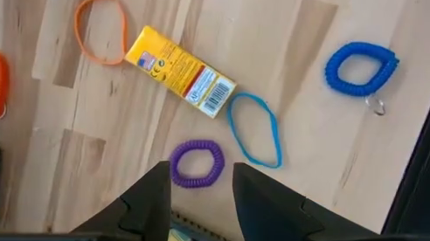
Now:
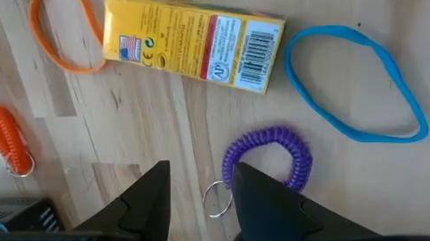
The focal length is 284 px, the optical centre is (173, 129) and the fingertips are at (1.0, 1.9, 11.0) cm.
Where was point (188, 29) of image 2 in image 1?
[187, 66]
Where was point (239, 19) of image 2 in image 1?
[216, 73]
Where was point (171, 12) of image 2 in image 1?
[181, 53]
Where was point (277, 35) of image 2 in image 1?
[231, 90]
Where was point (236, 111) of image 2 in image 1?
[191, 124]
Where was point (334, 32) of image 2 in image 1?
[256, 100]
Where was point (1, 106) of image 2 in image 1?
[2, 56]
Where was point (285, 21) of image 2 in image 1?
[236, 84]
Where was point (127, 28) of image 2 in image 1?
[151, 49]
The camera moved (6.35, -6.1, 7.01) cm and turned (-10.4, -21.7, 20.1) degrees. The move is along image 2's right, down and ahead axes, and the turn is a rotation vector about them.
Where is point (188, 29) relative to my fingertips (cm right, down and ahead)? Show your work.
Match in image 1: (187, 66)
Lens distortion: small
With the camera's turn undone = (187, 66) rotated by (10.4, 21.7, -20.1) degrees = (268, -20)
Disparity in x = 268 - 188 = 80 px
Pixels from centre = 268 - 173 = 95 px
Depth = (focal length * move right - pixels from centre * move ahead) / disparity = (284 * 6.35 - 95 * 7.01) / 80 = (1803.4 - 665.95) / 80 = 1137.45 / 80 = 14.2 cm
Right of the camera = (x - centre x) * depth / focal length = (188 - 173) * 14.2 / 284 = 0.8 cm
Down from the camera = (y - centre y) * depth / focal length = (29 - 129) * 14.2 / 284 = -5.0 cm
From the fingertips = (right, down, depth) - fingertips = (0.8, -5.0, 14.2) - (1.0, 1.9, 11.0) = (-0.2, -6.9, 3.2) cm
Between the fingers? no
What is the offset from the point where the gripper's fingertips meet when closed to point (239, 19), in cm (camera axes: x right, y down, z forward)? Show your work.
Match in image 1: (216, 73)
Lens distortion: small
With the camera's turn undone = (216, 73) rotated by (10.4, 21.7, -20.1) degrees = (305, -29)
Disparity in x = 305 - 239 = 66 px
Pixels from centre = 305 - 173 = 132 px
Depth = (focal length * move right - pixels from centre * move ahead) / disparity = (284 * 6.35 - 132 * 7.01) / 66 = (1803.4 - 925.32) / 66 = 878.08 / 66 = 13.3 cm
Right of the camera = (x - centre x) * depth / focal length = (239 - 173) * 13.3 / 284 = 3.1 cm
Down from the camera = (y - centre y) * depth / focal length = (19 - 129) * 13.3 / 284 = -5.2 cm
From the fingertips = (right, down, depth) - fingertips = (3.1, -5.2, 13.3) - (1.0, 1.9, 11.0) = (2.1, -7.1, 2.3) cm
Between the fingers? no
